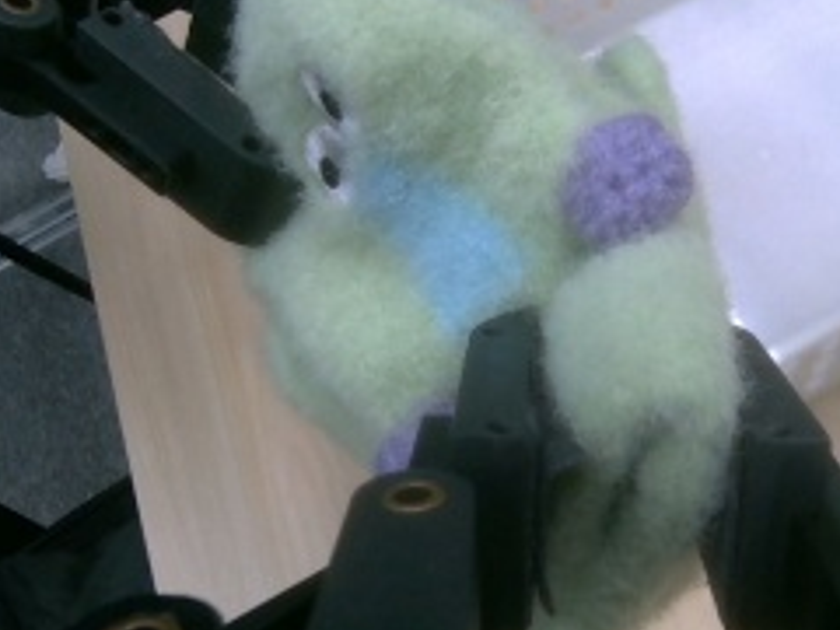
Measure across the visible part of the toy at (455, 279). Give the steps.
Real span ≈ 5.9 cm
Endpoints: (267, 324), (710, 220)
Span in pixels = √((710 − 267)² + (324 − 220)²) = 455 px
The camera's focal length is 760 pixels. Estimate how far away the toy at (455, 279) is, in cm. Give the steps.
Distance from the camera = focal length × real span / span in pixels = 760 × 5.9 / 455 = 9.9 cm
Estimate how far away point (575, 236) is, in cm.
8.8
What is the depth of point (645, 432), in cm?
7.7
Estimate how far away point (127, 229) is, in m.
0.365
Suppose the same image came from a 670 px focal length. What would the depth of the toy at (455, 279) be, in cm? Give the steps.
Distance from the camera = focal length × real span / span in pixels = 670 × 5.9 / 455 = 8.7 cm
